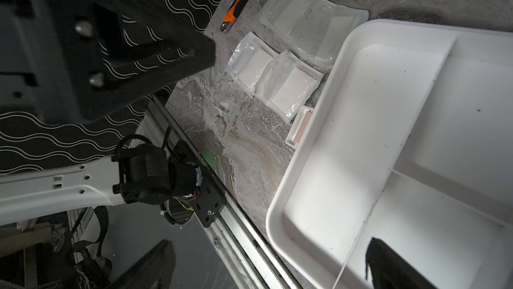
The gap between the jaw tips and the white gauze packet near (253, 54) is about 38.0 cm.
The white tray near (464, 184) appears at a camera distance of 14.9 cm.
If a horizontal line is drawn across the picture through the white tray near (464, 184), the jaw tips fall below it.
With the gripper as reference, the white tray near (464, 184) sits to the right.
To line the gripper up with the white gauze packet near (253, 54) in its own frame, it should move 4.5 cm to the left and 5.3 cm up.
